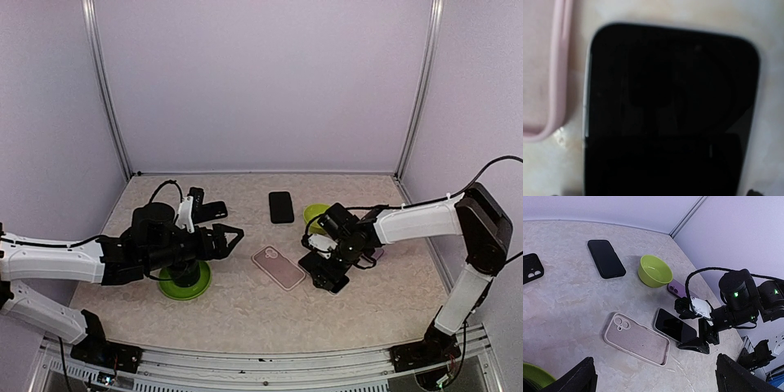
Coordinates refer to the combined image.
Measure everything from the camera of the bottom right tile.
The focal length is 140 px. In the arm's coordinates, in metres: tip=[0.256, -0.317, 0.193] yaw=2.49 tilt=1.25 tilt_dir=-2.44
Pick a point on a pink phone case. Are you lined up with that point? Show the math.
Pink phone case: at (639, 339)
Spot straight below the gripper: (600, 382)
Offset right in the image: about 0.075 m
Offset up in the image: about 0.108 m
Image right, in the arm's axes = (cos(yaw), sin(yaw)) = (cos(2.49), sin(2.49)) = (-0.795, 0.606)
Image up, in the arm's axes = (-sin(yaw), cos(yaw)) = (-0.606, -0.795)
Move = offset right * image right + offset up * image up = 0.075 * (-0.795, 0.606) + 0.108 * (-0.606, -0.795) = (-0.125, -0.040) m
New position = tip + move = (0.256, -0.317) + (-0.125, -0.040) = (0.131, -0.357) m
Distance to move = sqrt((-0.125)^2 + (-0.040)^2) = 0.131 m
Lined up (within 0.02 m)? 0.131 >= 0.02, so no
